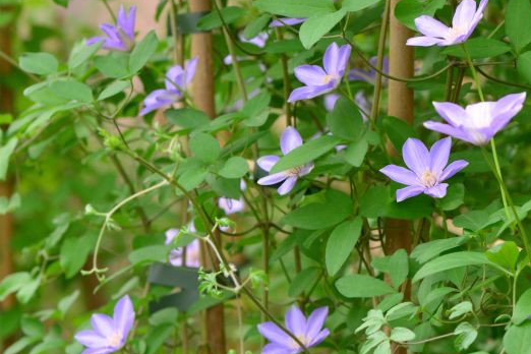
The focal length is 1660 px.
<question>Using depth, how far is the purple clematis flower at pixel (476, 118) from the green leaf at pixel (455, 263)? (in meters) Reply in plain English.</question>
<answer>It comes to 0.086m.</answer>
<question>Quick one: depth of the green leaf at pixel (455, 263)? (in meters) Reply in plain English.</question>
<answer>I'd say 0.954m.</answer>
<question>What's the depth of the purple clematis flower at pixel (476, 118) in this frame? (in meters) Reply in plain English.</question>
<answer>0.942m.</answer>
